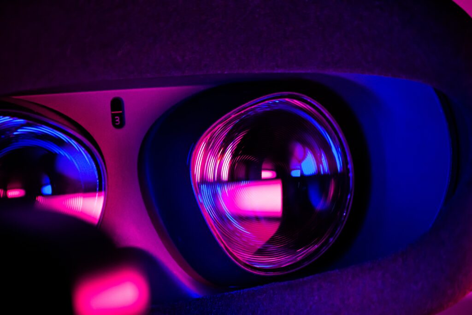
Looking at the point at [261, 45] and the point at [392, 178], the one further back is the point at [392, 178].
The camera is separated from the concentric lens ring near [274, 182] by 13 cm.
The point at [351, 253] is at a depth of 15 cm.
